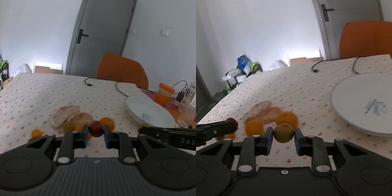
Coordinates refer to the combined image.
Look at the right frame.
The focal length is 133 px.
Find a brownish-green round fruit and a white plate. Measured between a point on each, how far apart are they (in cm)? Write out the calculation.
Brownish-green round fruit: pixel (283, 133), depth ≈ 12.6 cm
White plate: pixel (377, 102), depth ≈ 24.0 cm
Difference across the image ≈ 20.5 cm
Depth difference = 24.0 - 12.6 = 11.4 cm
Total distance = √(difference across the image² + depth difference²) = √(20.5² + 11.4²) = 23.5 cm
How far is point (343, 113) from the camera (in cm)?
23.3
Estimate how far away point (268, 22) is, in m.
1.631
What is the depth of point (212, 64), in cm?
232.6
